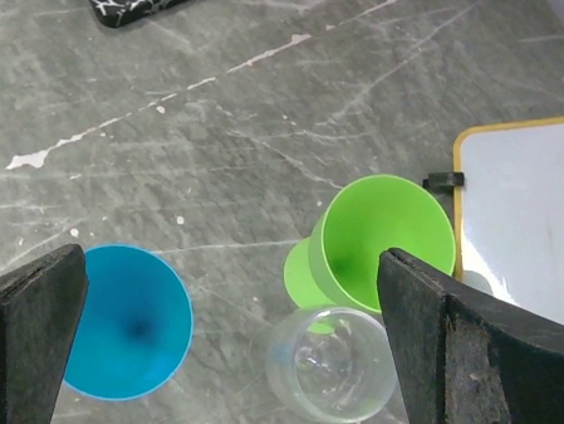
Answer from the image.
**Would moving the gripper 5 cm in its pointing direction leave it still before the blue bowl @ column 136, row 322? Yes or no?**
Yes

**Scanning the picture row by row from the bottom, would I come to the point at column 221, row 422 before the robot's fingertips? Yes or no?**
Yes

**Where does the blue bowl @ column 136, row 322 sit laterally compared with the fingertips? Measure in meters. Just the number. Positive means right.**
-0.09

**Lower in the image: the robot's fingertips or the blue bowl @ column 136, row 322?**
The blue bowl @ column 136, row 322

